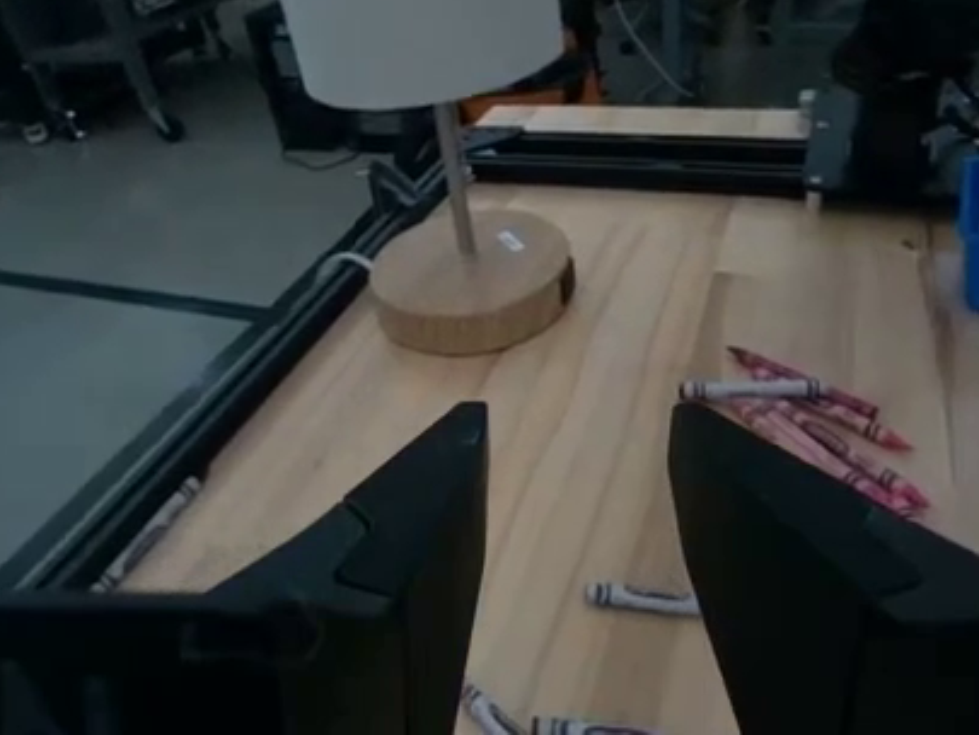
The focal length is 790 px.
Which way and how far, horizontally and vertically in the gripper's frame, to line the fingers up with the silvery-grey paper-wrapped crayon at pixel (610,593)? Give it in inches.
Move the gripper 1.2 inches to the right and 7.1 inches down.
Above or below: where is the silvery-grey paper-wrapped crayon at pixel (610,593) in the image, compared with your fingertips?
In the image, the silvery-grey paper-wrapped crayon at pixel (610,593) is below the fingertips.
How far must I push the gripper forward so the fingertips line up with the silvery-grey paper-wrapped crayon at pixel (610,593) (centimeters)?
Approx. 18.4 centimeters.
